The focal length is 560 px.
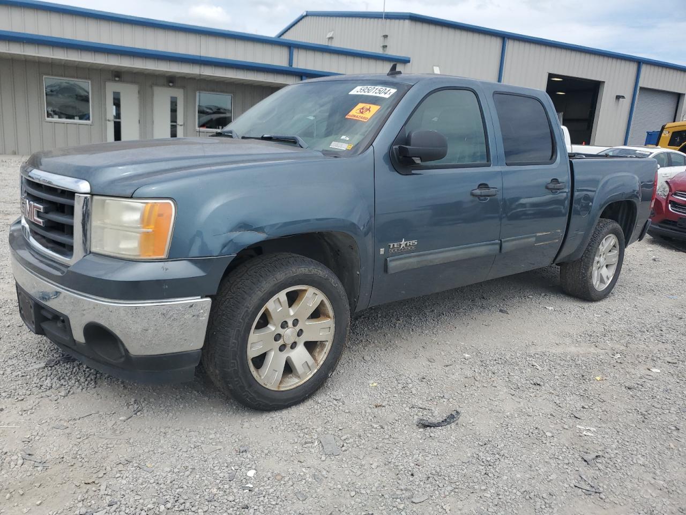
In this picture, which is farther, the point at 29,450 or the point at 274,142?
the point at 274,142

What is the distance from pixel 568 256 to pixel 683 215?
4.86 m

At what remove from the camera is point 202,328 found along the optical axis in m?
2.62

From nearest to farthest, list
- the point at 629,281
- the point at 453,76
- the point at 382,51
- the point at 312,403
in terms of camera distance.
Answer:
the point at 312,403, the point at 453,76, the point at 629,281, the point at 382,51

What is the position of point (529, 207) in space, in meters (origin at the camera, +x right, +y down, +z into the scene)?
(1.42, -0.38, 4.23)

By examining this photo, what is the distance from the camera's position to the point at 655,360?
13.4 feet

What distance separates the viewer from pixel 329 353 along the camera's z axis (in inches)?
124

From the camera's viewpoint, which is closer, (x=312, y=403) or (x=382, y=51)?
(x=312, y=403)

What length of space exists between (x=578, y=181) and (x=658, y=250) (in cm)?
499

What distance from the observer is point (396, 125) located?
339cm

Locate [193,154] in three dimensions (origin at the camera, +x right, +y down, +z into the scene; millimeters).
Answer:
(-790, -543, 2938)

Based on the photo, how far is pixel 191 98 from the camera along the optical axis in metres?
16.9

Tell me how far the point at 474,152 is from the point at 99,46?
13.1 meters

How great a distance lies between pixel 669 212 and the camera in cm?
877

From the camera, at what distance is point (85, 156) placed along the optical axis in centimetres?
285

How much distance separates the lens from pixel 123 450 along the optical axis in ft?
8.55

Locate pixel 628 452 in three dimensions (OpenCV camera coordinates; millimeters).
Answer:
(1466, 999, 2848)

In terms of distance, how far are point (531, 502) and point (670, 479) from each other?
0.76 metres

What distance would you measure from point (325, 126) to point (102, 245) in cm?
166

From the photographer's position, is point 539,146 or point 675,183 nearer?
point 539,146

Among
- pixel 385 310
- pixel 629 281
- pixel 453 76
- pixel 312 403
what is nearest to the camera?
pixel 312 403

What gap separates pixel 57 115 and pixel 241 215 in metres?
15.1

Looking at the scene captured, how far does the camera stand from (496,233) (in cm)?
404
